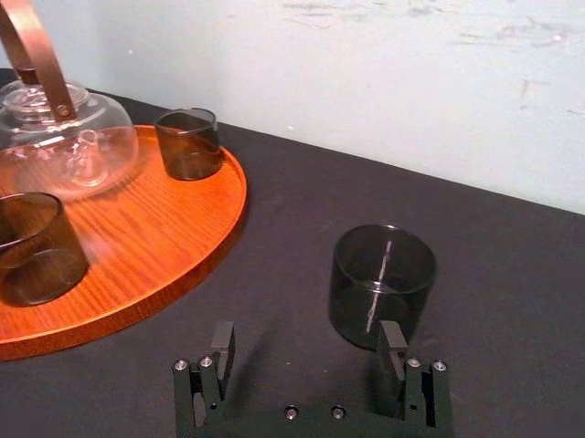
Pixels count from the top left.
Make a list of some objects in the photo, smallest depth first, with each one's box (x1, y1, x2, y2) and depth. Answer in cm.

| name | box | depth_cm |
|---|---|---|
| dark glass cup | [0, 193, 89, 306] | 24.7 |
| dark glass cup | [329, 225, 437, 349] | 27.5 |
| round wooden tray | [0, 126, 247, 360] | 32.0 |
| clear glass teapot | [0, 0, 138, 201] | 32.9 |
| dark glass cup | [155, 109, 223, 181] | 38.1 |

